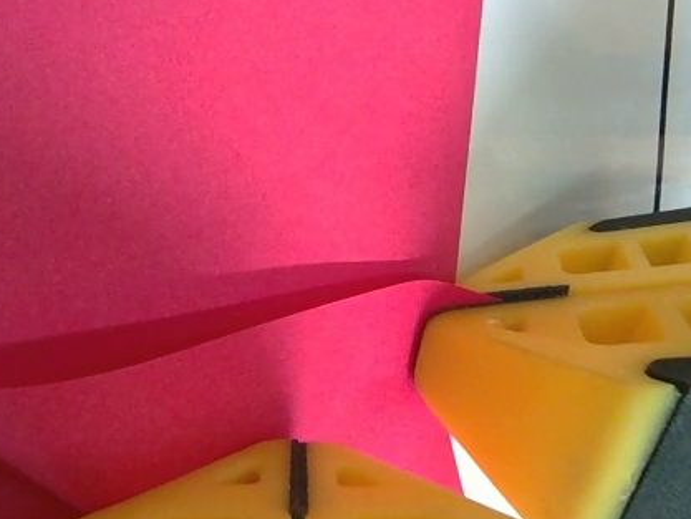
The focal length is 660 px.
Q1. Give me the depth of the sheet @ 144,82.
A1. 7.3 cm.

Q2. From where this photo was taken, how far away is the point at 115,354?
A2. 7.4 cm.

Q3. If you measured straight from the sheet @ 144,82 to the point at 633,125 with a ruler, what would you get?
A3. 13.1 cm.

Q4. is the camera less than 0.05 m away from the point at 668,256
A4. No.

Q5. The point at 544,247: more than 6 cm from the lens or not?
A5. Yes.

